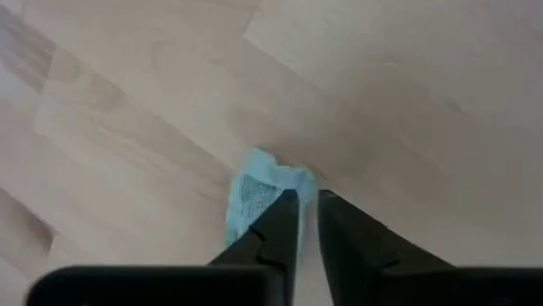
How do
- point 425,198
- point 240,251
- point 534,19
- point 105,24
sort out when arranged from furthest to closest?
point 105,24, point 425,198, point 534,19, point 240,251

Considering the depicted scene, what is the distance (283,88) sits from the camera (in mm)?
113

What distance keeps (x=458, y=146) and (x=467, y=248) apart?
37mm

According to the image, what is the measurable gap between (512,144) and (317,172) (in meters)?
0.062

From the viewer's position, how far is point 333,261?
0.280 feet

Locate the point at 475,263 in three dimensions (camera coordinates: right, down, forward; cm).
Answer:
(7.1, 3.9, 10.8)

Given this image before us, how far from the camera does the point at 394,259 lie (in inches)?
2.39

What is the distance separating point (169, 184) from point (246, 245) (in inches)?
3.25

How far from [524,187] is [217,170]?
10.7 centimetres

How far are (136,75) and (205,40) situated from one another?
3.5 centimetres

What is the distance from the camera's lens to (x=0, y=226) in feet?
0.601

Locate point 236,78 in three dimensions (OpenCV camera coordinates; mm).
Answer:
(-13, -28, 117)

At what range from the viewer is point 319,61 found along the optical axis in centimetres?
10.6

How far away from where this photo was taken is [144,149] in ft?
0.454

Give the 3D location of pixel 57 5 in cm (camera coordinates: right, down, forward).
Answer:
(-9.1, -6.3, 13.3)

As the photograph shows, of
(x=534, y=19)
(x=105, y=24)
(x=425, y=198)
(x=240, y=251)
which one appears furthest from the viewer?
(x=105, y=24)

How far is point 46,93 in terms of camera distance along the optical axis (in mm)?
147

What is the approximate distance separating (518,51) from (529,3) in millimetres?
13

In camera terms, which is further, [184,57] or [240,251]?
[184,57]

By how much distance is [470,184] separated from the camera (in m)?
0.102

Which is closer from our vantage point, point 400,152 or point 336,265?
point 336,265

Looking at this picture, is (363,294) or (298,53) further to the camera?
(298,53)

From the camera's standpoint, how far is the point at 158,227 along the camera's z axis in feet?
0.483
